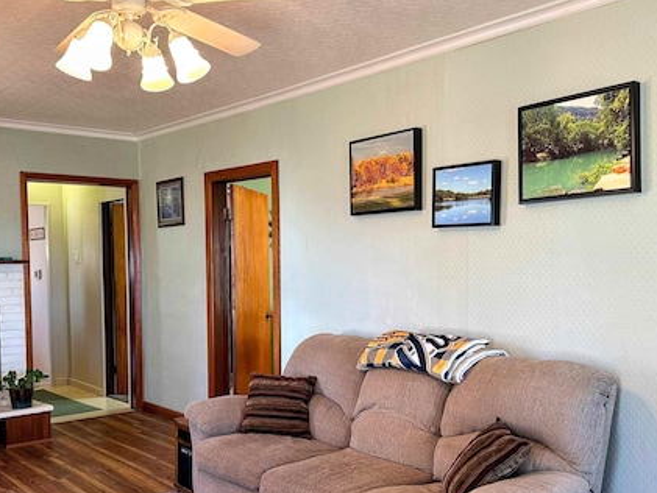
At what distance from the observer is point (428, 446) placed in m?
3.02

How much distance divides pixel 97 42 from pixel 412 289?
2195 mm

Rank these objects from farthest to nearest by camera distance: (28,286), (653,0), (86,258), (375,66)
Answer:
(86,258) → (28,286) → (375,66) → (653,0)

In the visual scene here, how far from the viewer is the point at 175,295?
587 centimetres

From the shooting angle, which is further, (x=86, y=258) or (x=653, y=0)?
(x=86, y=258)

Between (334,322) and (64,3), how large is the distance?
239 cm

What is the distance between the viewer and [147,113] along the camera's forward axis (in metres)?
5.29

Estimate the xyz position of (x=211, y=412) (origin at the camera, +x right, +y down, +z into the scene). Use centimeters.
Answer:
(-64, 91, 361)

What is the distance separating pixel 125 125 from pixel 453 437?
4.11 m

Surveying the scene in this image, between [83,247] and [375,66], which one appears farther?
[83,247]

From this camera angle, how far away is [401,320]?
3890 millimetres

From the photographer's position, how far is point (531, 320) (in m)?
3.22

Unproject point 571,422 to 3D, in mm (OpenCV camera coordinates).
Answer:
(952, 687, 2584)

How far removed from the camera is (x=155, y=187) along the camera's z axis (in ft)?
20.0

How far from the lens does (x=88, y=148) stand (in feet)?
19.5

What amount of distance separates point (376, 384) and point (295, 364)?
2.26 ft

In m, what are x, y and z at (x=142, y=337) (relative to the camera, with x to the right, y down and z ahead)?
(-1.74, 0.86, 6.24)

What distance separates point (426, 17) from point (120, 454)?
3619 millimetres

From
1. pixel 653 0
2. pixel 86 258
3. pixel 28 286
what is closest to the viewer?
pixel 653 0

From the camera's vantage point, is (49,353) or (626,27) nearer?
(626,27)

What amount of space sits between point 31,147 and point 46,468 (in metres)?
2.65

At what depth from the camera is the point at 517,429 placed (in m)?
2.73

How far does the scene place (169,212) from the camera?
5.91 metres
